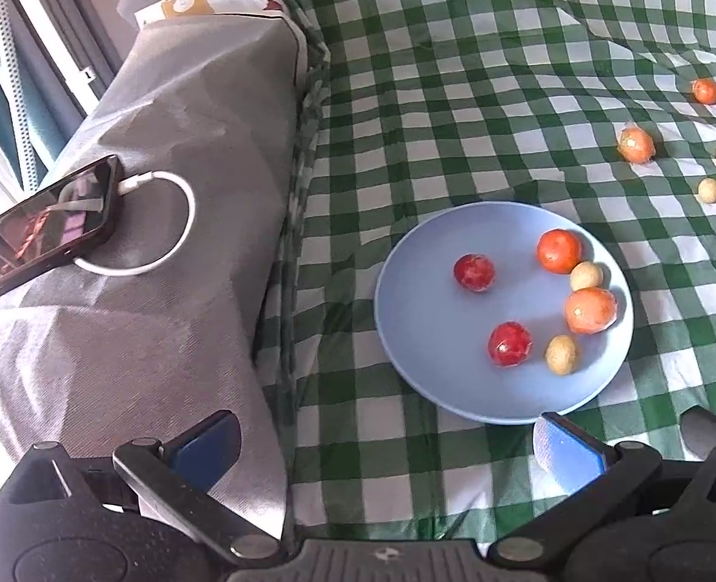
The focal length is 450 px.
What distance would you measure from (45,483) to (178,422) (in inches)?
5.90

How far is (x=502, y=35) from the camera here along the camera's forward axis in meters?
0.520

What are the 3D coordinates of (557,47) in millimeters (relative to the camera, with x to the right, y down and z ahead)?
(262, -332, 502)

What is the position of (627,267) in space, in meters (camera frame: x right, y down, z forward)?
(0.230, -0.022, 0.338)

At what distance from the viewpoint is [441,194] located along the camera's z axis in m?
0.422

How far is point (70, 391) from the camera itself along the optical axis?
196mm

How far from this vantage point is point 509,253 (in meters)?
0.361

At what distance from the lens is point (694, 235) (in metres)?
0.343

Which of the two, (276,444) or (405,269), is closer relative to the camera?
(276,444)

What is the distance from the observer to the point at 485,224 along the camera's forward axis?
37.3cm

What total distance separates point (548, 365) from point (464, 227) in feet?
0.457

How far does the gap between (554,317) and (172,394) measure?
27.0cm

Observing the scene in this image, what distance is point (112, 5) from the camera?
70.9cm

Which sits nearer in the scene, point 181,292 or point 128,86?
point 181,292

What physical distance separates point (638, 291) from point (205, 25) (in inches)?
19.61

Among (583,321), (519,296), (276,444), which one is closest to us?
(276,444)

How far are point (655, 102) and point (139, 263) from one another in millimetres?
595

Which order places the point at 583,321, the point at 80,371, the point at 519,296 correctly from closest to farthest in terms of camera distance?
the point at 80,371, the point at 583,321, the point at 519,296

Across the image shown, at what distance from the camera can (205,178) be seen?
1.000ft

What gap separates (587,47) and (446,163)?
11.50 inches

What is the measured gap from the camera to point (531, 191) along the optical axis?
15.87 inches

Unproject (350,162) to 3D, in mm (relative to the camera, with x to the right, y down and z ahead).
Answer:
(-10, -138, 474)

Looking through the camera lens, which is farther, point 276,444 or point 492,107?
point 492,107
